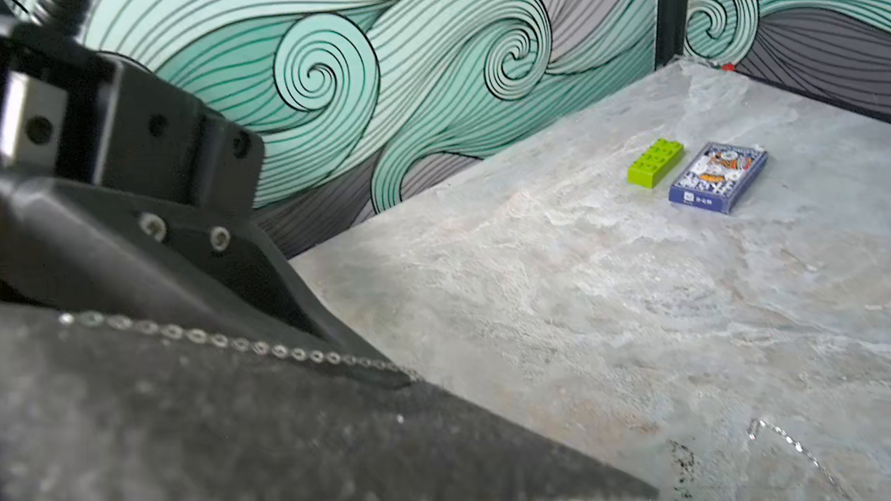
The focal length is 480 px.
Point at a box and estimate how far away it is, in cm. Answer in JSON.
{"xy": [723, 169], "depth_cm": 53.3}
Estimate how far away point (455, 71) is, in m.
0.694
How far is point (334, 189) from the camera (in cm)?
72.5
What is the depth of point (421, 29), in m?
0.650
